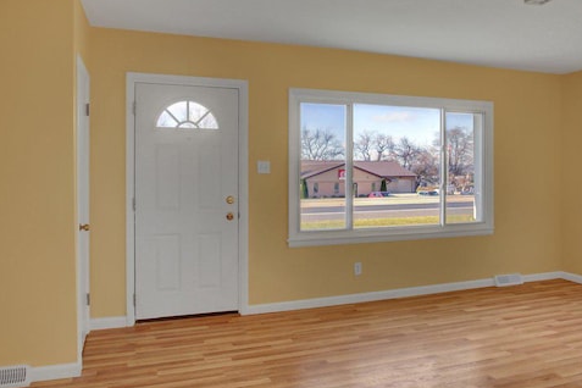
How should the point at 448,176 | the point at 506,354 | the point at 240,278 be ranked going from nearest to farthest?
the point at 506,354 → the point at 240,278 → the point at 448,176

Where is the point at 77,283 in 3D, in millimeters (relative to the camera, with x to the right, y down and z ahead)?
(-1421, 595, 2772)

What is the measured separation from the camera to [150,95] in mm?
3663

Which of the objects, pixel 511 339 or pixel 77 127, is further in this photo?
pixel 511 339

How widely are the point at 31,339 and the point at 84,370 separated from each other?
0.41 meters

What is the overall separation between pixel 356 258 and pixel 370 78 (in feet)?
6.15

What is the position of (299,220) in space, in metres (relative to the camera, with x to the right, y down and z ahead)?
(0.08, 0.26, 4.17)

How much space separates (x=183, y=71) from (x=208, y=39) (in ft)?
1.23

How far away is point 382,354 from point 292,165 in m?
1.87

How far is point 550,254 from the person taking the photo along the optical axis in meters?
5.42

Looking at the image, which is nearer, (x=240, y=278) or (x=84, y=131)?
(x=84, y=131)

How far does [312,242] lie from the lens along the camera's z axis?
4207 mm

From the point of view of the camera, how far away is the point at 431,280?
4729 mm

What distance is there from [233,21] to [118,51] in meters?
1.05

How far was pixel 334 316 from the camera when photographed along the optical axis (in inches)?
156

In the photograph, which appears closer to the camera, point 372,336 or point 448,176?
point 372,336

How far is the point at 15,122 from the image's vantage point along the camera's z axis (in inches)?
101

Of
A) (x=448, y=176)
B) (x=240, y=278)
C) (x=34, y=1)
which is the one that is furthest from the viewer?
(x=448, y=176)

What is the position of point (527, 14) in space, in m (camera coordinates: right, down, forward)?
(1.83, -1.39, 3.24)

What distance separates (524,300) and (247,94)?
11.7ft

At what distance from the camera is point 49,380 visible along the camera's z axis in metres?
2.69

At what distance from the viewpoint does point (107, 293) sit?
360 centimetres

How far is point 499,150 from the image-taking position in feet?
16.6
